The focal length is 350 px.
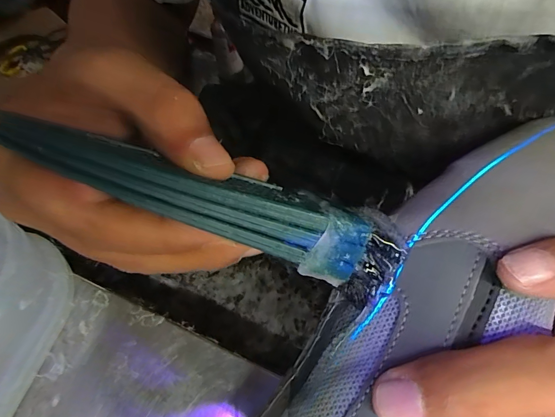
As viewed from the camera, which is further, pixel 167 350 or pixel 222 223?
pixel 167 350

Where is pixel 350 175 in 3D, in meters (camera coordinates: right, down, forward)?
(0.059, -0.027, 0.291)

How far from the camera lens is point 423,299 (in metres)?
0.12

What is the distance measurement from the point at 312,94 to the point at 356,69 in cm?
3.2

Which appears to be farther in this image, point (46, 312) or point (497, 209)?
point (46, 312)

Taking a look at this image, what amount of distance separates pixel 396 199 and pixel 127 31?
0.24 metres

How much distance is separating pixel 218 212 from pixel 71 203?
4.5 cm

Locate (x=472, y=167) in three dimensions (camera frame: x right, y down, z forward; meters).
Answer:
(0.072, -0.015, 0.135)

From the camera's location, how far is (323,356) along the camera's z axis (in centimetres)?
13.8

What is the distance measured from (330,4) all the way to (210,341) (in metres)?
0.22

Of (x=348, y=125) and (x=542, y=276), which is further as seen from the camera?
(x=348, y=125)

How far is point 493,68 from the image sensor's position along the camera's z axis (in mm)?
143

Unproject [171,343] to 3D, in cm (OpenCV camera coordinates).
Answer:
(-7.0, 8.9, 22.8)

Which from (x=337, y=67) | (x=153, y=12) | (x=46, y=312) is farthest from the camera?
(x=153, y=12)

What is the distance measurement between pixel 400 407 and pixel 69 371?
0.21m

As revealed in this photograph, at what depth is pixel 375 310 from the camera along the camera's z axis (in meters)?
0.13

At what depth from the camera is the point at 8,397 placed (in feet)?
0.64

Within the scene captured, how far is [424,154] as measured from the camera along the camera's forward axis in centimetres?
20.1

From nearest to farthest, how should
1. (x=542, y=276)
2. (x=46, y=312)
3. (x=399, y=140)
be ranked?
(x=542, y=276) < (x=399, y=140) < (x=46, y=312)

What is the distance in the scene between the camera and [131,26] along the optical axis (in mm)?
257

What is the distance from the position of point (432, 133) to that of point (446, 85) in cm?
3.2

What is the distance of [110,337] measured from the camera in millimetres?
226

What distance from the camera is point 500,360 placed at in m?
0.10
